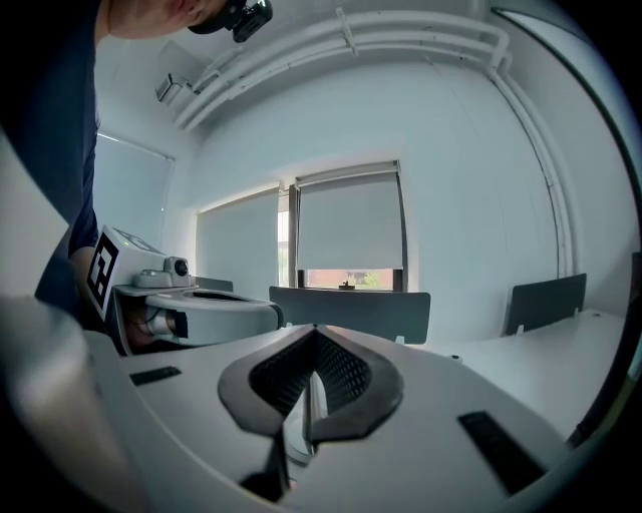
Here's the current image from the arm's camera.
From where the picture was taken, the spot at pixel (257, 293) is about 1154 mm away.
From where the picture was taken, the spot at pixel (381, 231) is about 889 mm away.
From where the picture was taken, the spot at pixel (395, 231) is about 861 mm away.
